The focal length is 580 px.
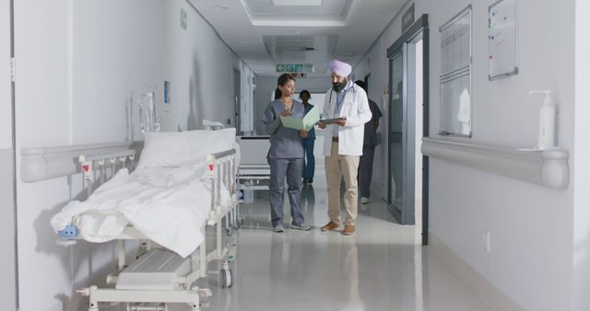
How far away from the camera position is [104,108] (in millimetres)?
4094

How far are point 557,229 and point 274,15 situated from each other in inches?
268

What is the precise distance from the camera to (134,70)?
4.82 meters

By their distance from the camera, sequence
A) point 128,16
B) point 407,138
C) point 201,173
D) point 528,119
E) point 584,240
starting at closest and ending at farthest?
point 584,240
point 528,119
point 201,173
point 128,16
point 407,138

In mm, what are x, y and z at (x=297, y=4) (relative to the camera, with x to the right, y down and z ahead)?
(32, -2108, 8070)

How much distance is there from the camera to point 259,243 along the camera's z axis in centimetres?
565

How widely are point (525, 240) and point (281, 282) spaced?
1.81 metres

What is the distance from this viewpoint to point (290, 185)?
630cm

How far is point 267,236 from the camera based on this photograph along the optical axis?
6.02 meters

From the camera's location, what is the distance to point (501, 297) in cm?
345

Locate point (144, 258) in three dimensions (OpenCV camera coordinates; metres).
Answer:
(-0.91, 0.62, 3.51)

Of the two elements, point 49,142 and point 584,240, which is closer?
point 584,240

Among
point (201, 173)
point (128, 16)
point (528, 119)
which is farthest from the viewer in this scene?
point (128, 16)

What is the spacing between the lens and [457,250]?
447 centimetres

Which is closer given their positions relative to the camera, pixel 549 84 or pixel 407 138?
pixel 549 84

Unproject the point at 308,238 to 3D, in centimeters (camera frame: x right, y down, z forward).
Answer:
(14, 84, 588)

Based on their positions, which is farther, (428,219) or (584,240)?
(428,219)

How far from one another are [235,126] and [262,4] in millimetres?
4375

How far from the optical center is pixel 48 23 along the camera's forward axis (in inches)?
125

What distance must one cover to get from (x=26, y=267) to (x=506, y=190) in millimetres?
2643

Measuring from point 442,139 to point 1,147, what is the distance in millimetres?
3236

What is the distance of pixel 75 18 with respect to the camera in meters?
3.55

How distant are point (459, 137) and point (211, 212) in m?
2.05
